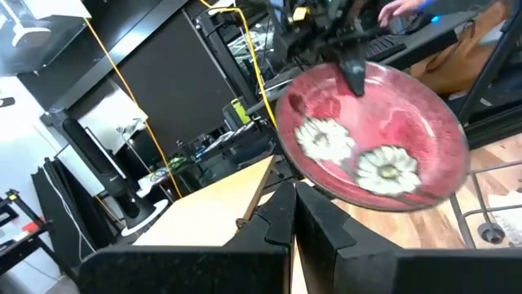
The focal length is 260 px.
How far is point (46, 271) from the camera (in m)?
3.105
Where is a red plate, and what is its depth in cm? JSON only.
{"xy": [376, 145], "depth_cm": 29.9}
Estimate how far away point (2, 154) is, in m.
3.382
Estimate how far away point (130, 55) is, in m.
3.142
